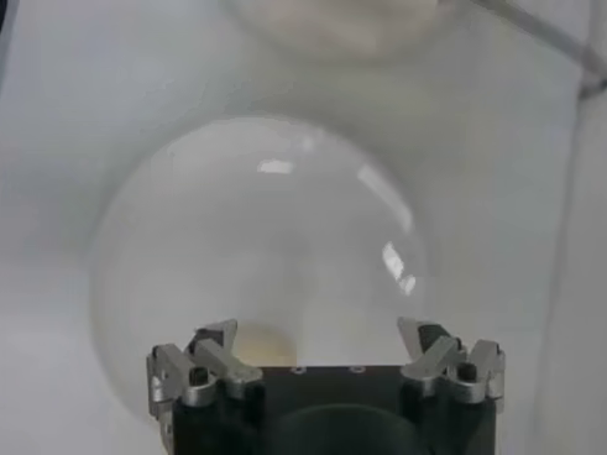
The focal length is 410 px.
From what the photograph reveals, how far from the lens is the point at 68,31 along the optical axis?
0.351 meters

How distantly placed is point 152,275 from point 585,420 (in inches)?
17.83

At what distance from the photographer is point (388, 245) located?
16.13 inches

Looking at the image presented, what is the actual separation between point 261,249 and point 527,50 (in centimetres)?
37.8

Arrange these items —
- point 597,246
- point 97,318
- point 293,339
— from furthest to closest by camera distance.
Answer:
1. point 597,246
2. point 293,339
3. point 97,318

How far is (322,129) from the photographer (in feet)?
1.265

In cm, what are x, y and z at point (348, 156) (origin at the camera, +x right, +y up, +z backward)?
(4.2, 6.7, -39.0)

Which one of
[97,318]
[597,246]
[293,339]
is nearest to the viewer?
[97,318]

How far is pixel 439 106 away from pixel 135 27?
0.309 metres

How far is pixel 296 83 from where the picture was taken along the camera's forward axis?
39.9cm

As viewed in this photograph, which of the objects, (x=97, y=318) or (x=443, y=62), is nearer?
(x=97, y=318)

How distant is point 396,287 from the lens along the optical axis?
16.33 inches

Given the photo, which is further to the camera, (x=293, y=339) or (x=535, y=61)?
(x=535, y=61)

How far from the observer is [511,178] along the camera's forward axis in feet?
1.502

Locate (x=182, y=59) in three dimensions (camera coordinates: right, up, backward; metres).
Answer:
(-0.111, 0.153, -0.373)

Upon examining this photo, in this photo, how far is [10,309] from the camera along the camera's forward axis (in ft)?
1.099

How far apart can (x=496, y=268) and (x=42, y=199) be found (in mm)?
455

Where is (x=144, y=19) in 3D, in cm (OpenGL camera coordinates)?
(-14.3, 18.7, -36.6)

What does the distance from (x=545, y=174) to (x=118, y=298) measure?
471mm

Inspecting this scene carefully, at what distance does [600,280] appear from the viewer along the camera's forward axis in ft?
1.399

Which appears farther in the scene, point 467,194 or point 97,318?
point 467,194

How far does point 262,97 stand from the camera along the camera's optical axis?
0.391 meters

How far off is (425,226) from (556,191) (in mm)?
175
